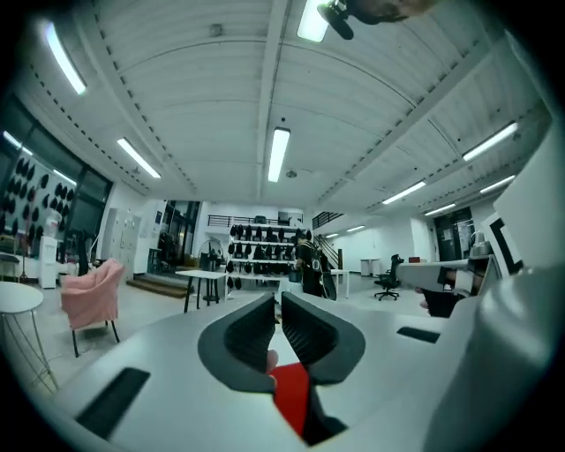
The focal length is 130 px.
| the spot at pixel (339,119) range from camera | 148.4 centimeters |
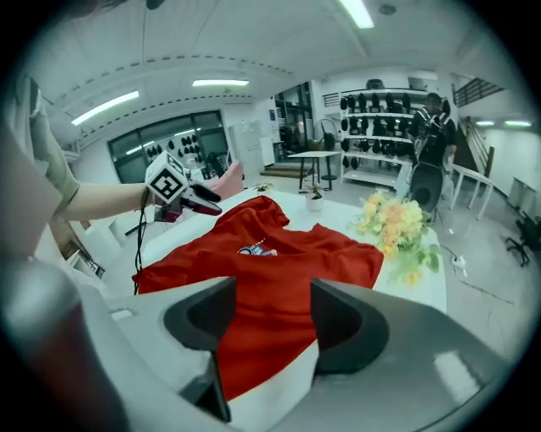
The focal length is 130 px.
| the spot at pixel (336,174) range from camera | 307.8 centimeters |
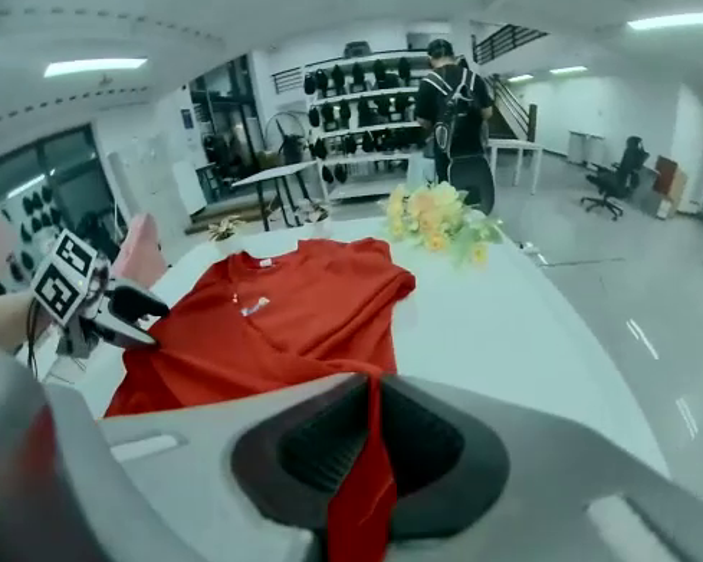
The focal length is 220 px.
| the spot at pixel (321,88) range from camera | 207.5 centimeters |
